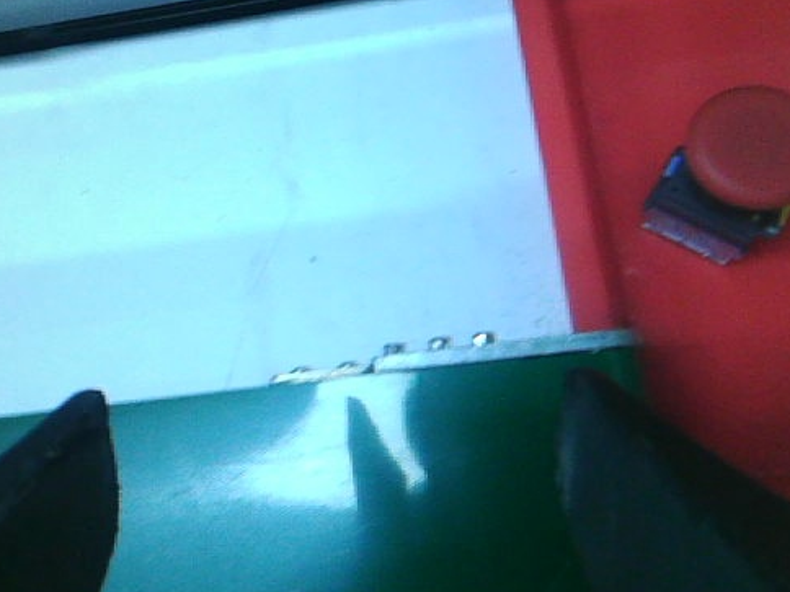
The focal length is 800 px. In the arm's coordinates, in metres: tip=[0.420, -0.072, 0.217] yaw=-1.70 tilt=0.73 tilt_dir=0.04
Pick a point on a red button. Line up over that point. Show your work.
Red button: pixel (758, 144)
Spot straight below the gripper: (411, 485)
Offset right in the image ≈ 0.108 m
Offset up in the image ≈ 0.094 m
Image right, in the arm's axes = (cos(yaw), sin(yaw)) = (cos(-1.70), sin(-1.70)) = (-0.129, -0.992)
Image up, in the arm's axes = (-sin(yaw), cos(yaw)) = (0.992, -0.129)
Move = offset right * image right + offset up * image up = 0.108 * (-0.129, -0.992) + 0.094 * (0.992, -0.129) = (0.079, -0.119) m
Target = tip + move = (0.420, -0.072) + (0.079, -0.119) = (0.499, -0.191) m
Distance to move = sqrt(0.079^2 + (-0.119)^2) = 0.143 m
Lined up before moving (within 0.02 m)? 0.143 >= 0.02, so no
